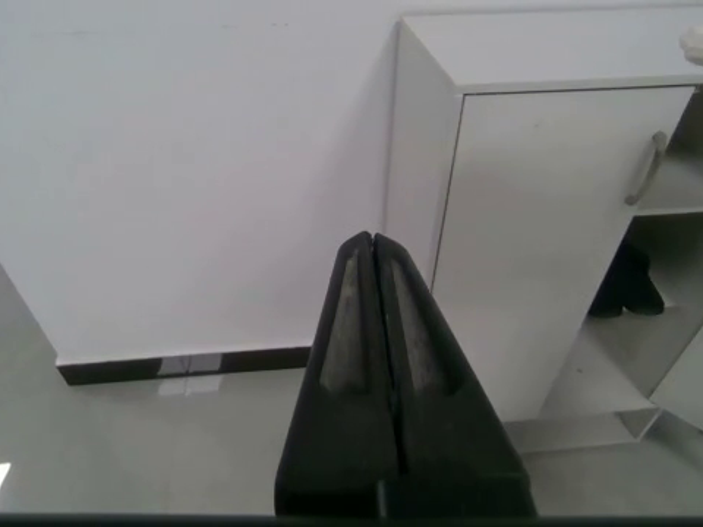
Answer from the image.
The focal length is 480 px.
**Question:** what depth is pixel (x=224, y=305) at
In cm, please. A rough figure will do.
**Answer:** 100 centimetres or so.

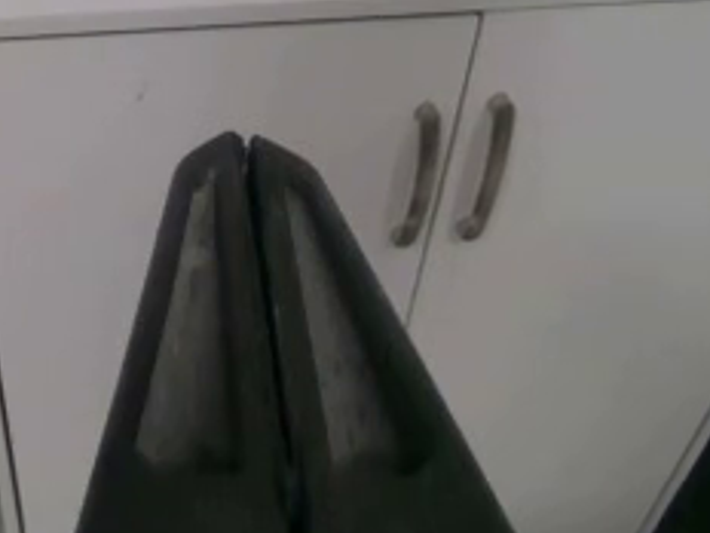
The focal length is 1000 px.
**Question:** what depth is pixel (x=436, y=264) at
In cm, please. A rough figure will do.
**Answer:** 65 centimetres or so.

